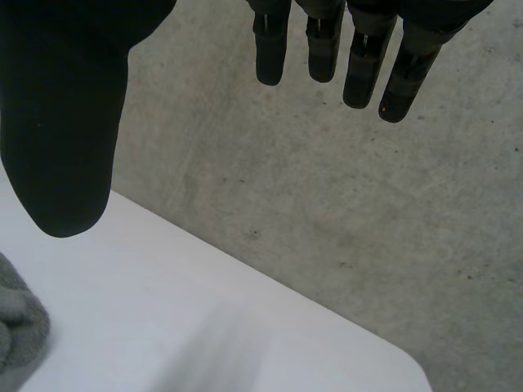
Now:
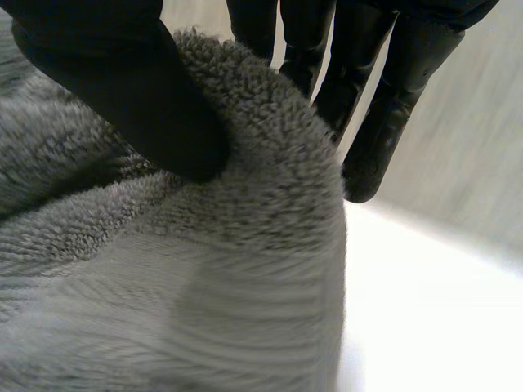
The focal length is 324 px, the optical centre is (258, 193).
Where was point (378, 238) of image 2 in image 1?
[188, 263]
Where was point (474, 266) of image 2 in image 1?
[255, 282]
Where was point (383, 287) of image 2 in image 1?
[172, 306]
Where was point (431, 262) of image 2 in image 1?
[222, 282]
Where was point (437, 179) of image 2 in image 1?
[241, 215]
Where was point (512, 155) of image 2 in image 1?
[287, 205]
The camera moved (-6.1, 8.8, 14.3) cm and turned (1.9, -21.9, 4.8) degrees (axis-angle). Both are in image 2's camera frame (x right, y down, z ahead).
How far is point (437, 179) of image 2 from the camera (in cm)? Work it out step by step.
In image 1: (241, 215)
Lens distortion: small
With the camera's turn undone = (241, 215) rotated by (-1.9, 21.9, -4.8) degrees = (371, 223)
Disparity in x = 371 − 437 = -66 px
Pixels from centre = 371 − 258 = 113 px
Depth = (focal length × move right − pixels from centre × move ahead) / disparity = (324 × (-6.1) − 113 × 14.3) / (-66) = (-1976.4 − 1615.9) / (-66) = -3592.3 / (-66) = 54.4 cm
